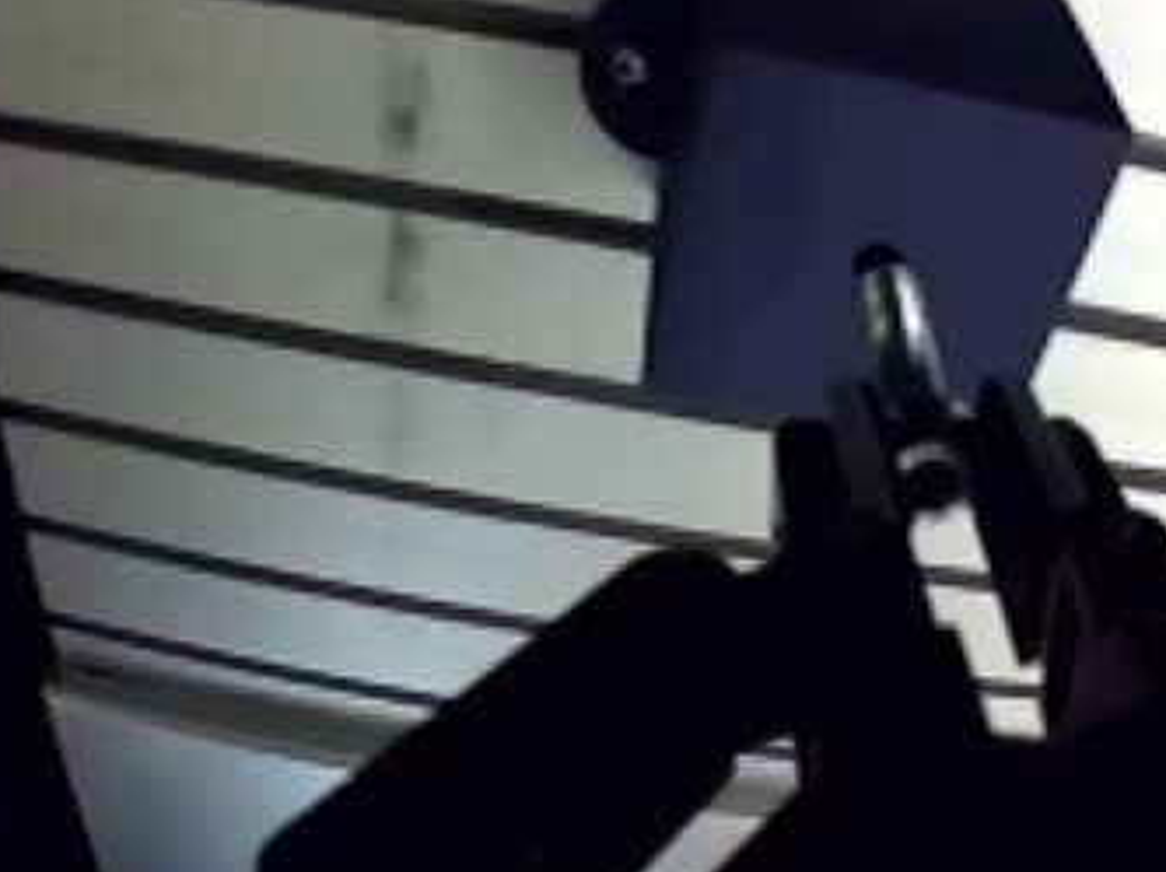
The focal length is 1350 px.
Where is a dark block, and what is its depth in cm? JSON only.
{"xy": [905, 124], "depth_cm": 22.4}
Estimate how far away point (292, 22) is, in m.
0.29
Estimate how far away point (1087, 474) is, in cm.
15.2
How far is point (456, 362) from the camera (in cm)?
35.5
